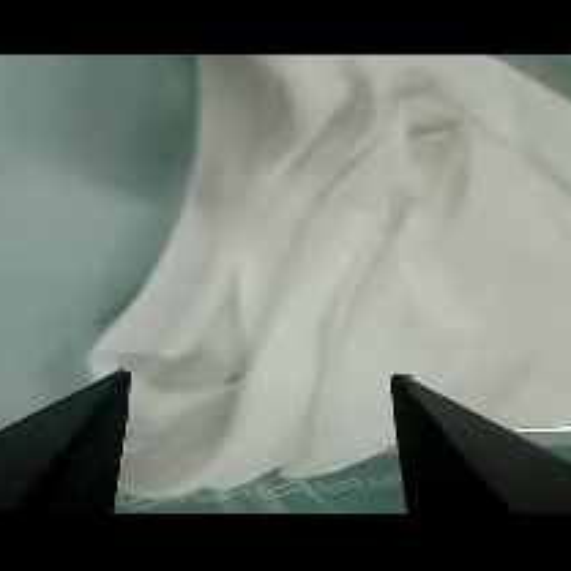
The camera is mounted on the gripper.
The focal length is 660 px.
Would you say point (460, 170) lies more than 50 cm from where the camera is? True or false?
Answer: False.
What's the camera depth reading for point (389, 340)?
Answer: Approx. 30.0 cm.
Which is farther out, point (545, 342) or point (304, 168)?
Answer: Point (545, 342).
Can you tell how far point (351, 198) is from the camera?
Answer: Approx. 25.1 cm.
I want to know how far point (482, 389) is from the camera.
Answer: Approx. 35.8 cm.
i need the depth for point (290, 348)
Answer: Approx. 27.0 cm.
